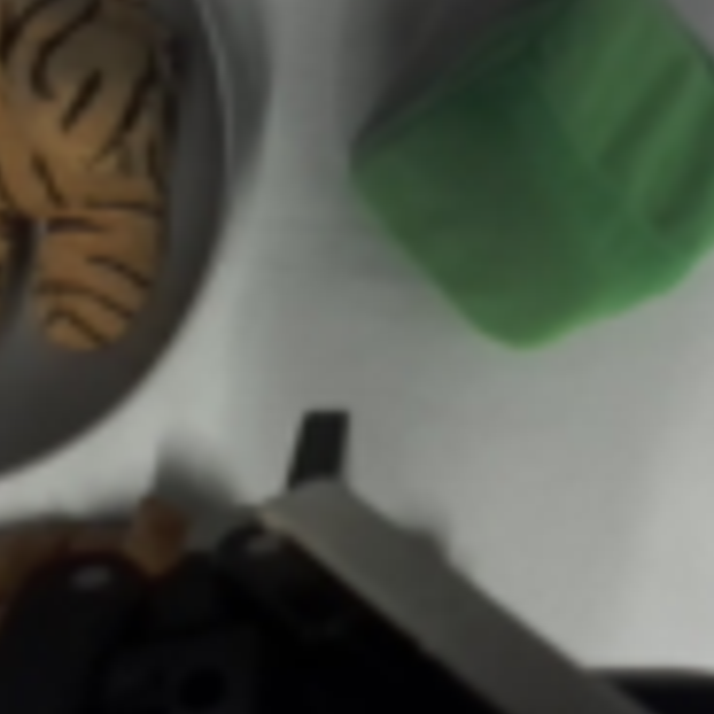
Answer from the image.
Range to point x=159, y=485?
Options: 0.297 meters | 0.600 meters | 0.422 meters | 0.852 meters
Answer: 0.297 meters
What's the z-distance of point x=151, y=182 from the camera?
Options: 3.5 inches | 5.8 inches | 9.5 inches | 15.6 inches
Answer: 9.5 inches
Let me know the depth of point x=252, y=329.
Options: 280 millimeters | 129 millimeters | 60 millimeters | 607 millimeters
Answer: 280 millimeters
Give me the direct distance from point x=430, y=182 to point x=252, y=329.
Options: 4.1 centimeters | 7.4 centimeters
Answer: 7.4 centimeters
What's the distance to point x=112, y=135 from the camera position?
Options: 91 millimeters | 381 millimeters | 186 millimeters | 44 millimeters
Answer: 186 millimeters
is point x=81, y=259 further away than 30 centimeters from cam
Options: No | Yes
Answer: No
